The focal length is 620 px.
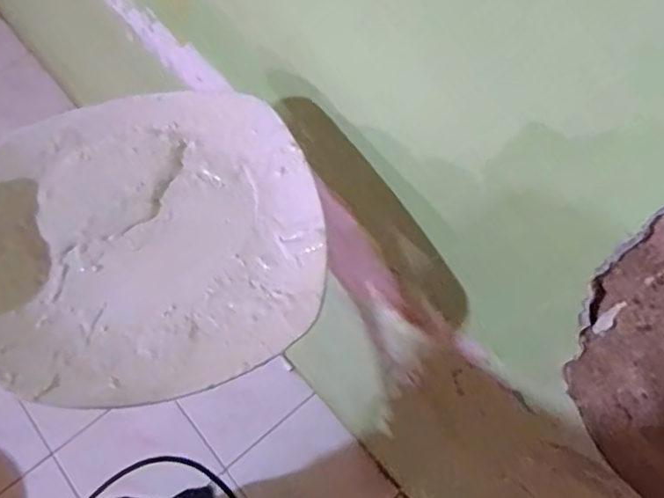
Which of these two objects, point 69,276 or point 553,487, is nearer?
point 69,276

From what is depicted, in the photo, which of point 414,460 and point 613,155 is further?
point 414,460

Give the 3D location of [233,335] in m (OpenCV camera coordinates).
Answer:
(-0.063, 0.055, 0.390)

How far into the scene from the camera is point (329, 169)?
0.561 metres

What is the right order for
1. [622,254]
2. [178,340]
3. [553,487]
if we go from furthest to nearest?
[553,487]
[178,340]
[622,254]

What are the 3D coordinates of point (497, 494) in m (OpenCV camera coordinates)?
(0.357, 0.532, 1.350)

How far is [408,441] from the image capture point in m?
1.431

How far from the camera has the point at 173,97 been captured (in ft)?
1.539

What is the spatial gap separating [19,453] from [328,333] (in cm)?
79.7

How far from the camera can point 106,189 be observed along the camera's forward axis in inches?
17.40

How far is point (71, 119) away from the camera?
455 millimetres

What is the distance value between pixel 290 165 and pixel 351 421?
3.756 feet

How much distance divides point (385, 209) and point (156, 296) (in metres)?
0.222

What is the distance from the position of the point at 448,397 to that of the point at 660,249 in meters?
1.170

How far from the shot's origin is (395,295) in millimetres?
621

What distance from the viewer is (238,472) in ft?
4.701

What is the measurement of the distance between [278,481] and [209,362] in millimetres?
1155

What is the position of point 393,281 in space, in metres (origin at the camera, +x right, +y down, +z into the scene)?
(0.060, 0.032, 0.610)

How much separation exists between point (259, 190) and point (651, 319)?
0.266 m

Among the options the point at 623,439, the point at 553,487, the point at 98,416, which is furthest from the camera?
the point at 98,416

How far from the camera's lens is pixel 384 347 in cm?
75.1

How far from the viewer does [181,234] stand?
17.11 inches

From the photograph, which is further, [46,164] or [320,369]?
[320,369]
